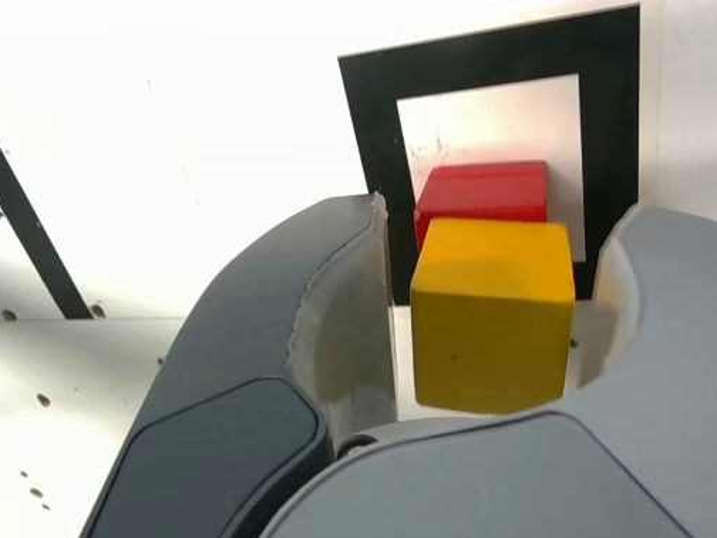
**What depth does the camera see the point at (x=16, y=268) at?
[1] 64 cm
[2] 14 cm
[3] 140 cm
[4] 30 cm**
4

**the depth at the point at (x=481, y=80)?
[1] 30 cm
[2] 18 cm**
2

**What's the spatial distance between the point at (x=74, y=424) and the point at (x=650, y=101)?
[1] 9 cm
[2] 37 cm
[3] 18 cm**
2

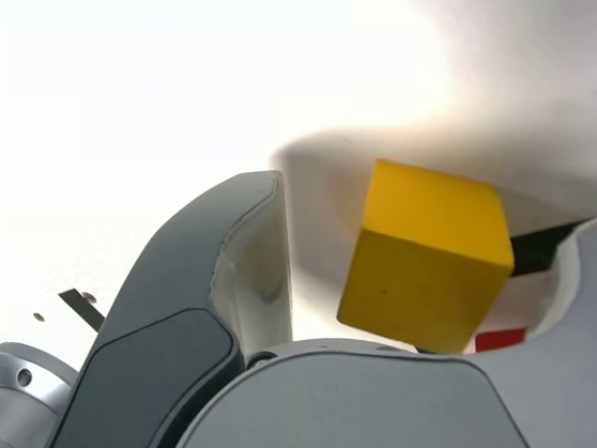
**What depth does the camera see the point at (x=305, y=19) at?
[1] 31 cm
[2] 49 cm
[3] 12 cm
[4] 19 cm**
3

**the depth at the yellow cube near (x=427, y=256)?
[1] 21 cm
[2] 11 cm
[3] 40 cm**
2

**What's the spatial distance between the yellow cube near (x=427, y=256) and the point at (x=486, y=155)?
[1] 8 cm
[2] 13 cm
[3] 4 cm
[4] 2 cm**
3

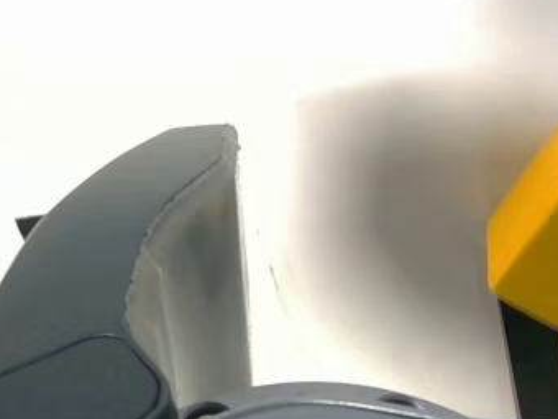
**What depth does the camera see the point at (x=53, y=240) at?
[1] 19 cm
[2] 9 cm**
2

**the depth at the point at (x=489, y=112)?
[1] 87 cm
[2] 183 cm
[3] 20 cm
[4] 42 cm**
3

**What's the spatial distance between the point at (x=22, y=378) and the point at (x=496, y=191)?
[1] 17 cm
[2] 24 cm
[3] 34 cm**
1

